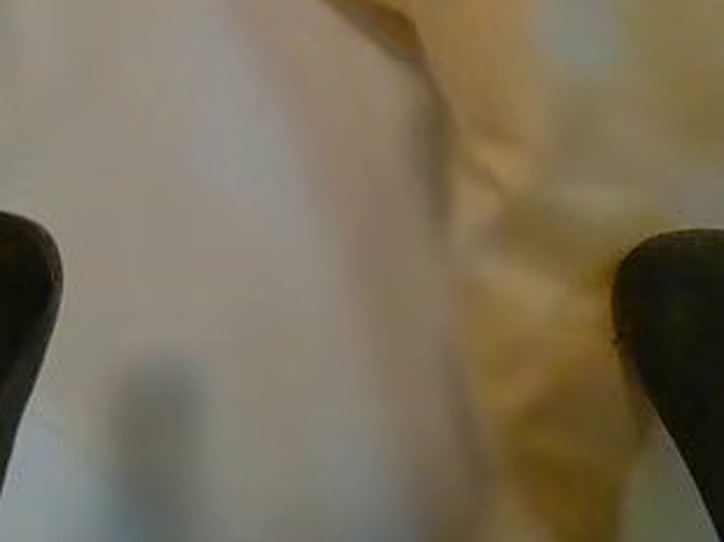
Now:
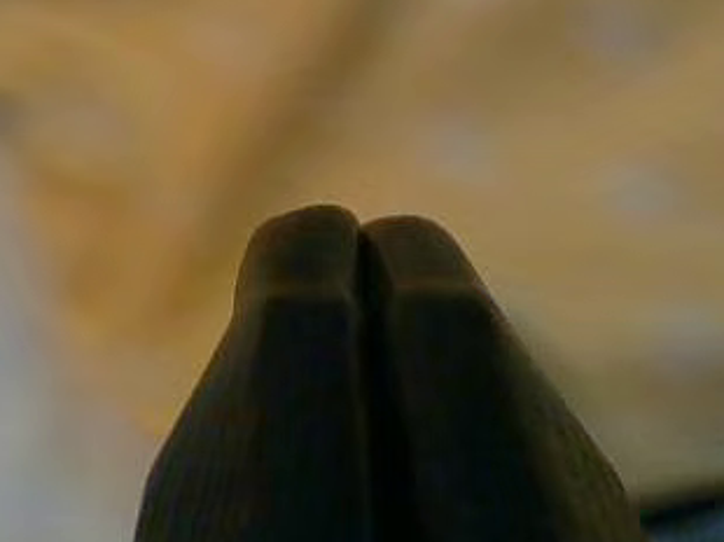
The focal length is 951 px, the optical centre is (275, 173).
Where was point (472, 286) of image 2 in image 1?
on the gripper
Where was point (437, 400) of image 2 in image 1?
on the gripper
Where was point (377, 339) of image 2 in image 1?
on the gripper
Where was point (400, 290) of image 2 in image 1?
on the gripper
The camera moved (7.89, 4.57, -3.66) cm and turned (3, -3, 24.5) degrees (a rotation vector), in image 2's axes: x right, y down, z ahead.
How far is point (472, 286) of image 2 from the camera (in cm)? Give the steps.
In image 1: it moves with the camera, so can't triangulate
Depth ≈ 7.9 cm
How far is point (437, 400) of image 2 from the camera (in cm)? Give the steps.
In image 1: it moves with the camera, so can't triangulate
Depth ≈ 6.6 cm
